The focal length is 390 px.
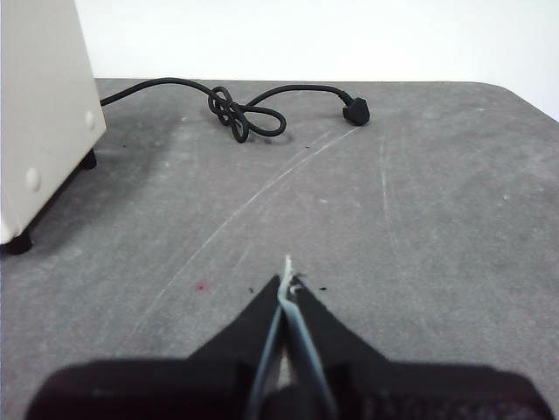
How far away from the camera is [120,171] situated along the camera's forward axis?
1.396 feet

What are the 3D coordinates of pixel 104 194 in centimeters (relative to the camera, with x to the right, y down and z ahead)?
(-17.8, -1.4, 38.6)

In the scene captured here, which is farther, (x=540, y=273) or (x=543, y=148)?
(x=543, y=148)

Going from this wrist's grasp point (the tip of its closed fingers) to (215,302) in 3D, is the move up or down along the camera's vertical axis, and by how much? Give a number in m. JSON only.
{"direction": "down", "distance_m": 0.039}

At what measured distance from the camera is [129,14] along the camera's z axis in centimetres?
64.6

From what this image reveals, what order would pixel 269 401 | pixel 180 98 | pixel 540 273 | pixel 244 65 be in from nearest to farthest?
1. pixel 269 401
2. pixel 540 273
3. pixel 180 98
4. pixel 244 65

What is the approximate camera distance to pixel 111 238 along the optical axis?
0.331 meters

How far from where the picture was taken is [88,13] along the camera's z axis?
64.5 cm

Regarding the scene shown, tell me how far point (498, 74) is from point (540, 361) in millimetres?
612

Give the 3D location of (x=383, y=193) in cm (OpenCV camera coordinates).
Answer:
(9.7, -1.5, 39.6)

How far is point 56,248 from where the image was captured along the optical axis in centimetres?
31.7

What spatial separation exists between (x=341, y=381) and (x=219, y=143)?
0.450 metres

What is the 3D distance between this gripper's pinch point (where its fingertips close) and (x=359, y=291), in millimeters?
163

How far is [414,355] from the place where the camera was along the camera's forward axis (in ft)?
0.793

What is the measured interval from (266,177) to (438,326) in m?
0.231

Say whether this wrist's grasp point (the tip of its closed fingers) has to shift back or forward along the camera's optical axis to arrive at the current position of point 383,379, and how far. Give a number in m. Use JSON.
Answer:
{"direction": "back", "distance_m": 0.079}

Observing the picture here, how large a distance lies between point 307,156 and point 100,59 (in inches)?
17.93

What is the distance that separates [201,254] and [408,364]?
10.73 inches

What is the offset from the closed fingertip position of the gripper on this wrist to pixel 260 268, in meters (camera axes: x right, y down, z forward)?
(-0.020, 0.020, 0.170)

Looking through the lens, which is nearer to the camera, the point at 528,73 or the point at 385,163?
the point at 385,163

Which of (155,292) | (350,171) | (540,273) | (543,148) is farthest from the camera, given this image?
(543,148)

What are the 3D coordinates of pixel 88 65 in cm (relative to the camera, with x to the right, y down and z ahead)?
(-20.2, -14.6, 40.4)

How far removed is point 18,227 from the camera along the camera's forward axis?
28.8 centimetres

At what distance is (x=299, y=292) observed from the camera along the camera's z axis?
112 millimetres

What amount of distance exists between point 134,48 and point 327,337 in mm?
714

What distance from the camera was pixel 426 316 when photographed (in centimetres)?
26.7

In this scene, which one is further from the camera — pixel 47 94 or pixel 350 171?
pixel 350 171
